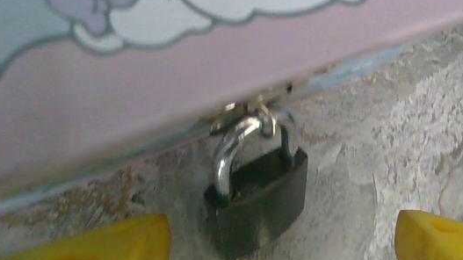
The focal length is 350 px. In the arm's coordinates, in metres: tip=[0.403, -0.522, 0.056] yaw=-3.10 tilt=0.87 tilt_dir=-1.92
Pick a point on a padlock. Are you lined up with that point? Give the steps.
Padlock: pixel (253, 202)
Going straight down, the gripper lands at: (265, 230)
Gap right in the picture ≈ -0.006 m
Gap up in the picture ≈ 0.008 m
Picture right, in the arm's axes = (cos(yaw), sin(yaw)) = (cos(-3.10), sin(-3.10)) = (-0.999, -0.042)
Picture up, in the arm's axes = (-sin(yaw), cos(yaw)) = (0.042, -0.999)
Move = gap right × picture right + gap up × picture up = -0.006 × (-0.999, -0.042) + 0.008 × (0.042, -0.999) = (0.006, -0.008) m
New position = tip + move = (0.403, -0.522) + (0.006, -0.008) = (0.409, -0.530) m
Length of the move = √(0.006² + (-0.008)²) = 0.010 m
Lined up (within 0.02 m)? 0.010 < 0.02, so yes
